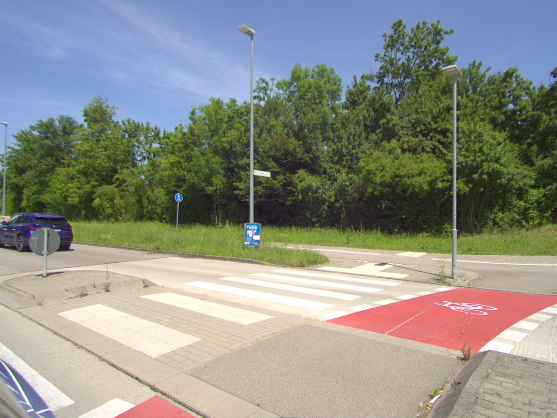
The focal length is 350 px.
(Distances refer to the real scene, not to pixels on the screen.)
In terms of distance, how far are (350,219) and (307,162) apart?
471cm

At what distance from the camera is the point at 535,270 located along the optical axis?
957 cm

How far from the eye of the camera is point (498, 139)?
668 inches

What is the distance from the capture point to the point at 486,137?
16.7 meters

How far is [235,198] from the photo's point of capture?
29.5 metres

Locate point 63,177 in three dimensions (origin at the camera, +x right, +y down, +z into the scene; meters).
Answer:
(-29.05, -4.12, 47.99)

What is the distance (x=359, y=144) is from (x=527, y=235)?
440 inches

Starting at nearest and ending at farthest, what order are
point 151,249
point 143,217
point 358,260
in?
1. point 358,260
2. point 151,249
3. point 143,217

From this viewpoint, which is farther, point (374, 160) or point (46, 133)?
point (46, 133)

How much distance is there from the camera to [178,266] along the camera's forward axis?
1104 centimetres

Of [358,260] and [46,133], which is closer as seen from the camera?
[358,260]

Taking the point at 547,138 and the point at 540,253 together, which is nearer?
the point at 540,253

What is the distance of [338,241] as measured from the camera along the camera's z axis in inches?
685

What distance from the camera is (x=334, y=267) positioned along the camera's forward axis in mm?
10827

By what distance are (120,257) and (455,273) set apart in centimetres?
1203

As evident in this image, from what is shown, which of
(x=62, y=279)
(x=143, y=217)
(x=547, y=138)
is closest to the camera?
(x=62, y=279)

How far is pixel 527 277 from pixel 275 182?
51.0 ft

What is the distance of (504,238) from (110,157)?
45.0 m

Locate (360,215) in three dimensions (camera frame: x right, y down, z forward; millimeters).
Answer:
(5089, 394, 21268)

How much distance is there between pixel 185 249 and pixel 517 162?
667 inches

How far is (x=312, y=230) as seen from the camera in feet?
64.9

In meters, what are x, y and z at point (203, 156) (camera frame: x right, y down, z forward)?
(-6.43, -4.37, 30.04)

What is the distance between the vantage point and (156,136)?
151 ft
